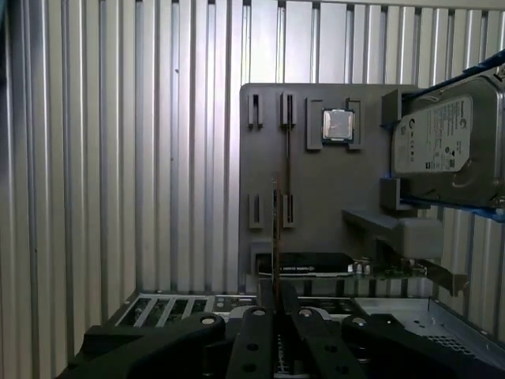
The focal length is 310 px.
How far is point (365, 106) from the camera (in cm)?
34.7
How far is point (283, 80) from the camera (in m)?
0.350
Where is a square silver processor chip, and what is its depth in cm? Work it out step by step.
Location: (337, 120)
Edge pixels: (338, 109), (338, 141)
Apparent size = 141 - 109 = 32 px
True size ~ 3.5 cm
Distance = focal length * true size / apparent size = 310 * 3.5 / 32 = 33.9 cm
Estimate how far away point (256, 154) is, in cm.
34.7
